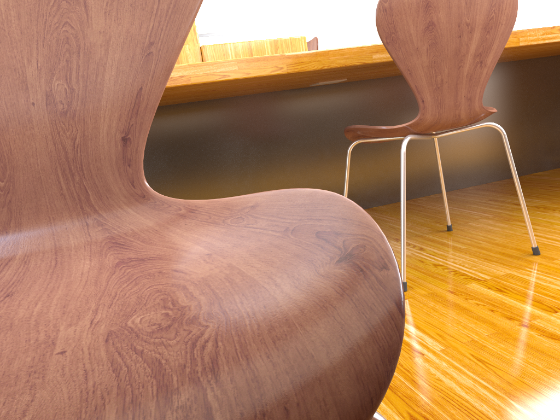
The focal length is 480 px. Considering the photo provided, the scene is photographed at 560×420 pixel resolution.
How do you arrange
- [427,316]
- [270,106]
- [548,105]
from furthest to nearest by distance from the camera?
1. [548,105]
2. [270,106]
3. [427,316]

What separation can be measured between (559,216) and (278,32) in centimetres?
575

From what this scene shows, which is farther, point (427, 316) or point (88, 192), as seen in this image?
point (427, 316)

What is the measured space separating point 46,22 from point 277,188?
5.39 feet

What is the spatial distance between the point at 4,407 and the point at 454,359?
81 centimetres

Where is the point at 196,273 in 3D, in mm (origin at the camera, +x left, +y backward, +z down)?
(50, -286, 37)

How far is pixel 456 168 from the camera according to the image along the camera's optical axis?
228cm

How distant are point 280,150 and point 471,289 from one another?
1071mm

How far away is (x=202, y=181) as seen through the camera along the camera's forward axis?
75.6 inches

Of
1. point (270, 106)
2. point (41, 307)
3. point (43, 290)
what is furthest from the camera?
point (270, 106)

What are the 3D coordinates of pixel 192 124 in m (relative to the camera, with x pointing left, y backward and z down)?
(0.34, -1.88, -0.33)

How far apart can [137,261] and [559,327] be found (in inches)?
33.7

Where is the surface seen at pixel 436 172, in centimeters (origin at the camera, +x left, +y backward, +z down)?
(-73, -225, -17)

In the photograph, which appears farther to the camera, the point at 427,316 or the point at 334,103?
the point at 334,103

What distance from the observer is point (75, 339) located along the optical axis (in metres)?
0.22

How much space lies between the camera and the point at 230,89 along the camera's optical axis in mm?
1515

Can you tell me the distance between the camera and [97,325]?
0.23 m

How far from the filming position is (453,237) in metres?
1.56

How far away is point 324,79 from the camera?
5.37 feet

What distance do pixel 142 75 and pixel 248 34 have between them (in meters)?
6.61

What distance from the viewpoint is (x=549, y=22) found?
3989 millimetres

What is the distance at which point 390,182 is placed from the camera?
2.18 metres

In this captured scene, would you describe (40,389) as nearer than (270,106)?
Yes
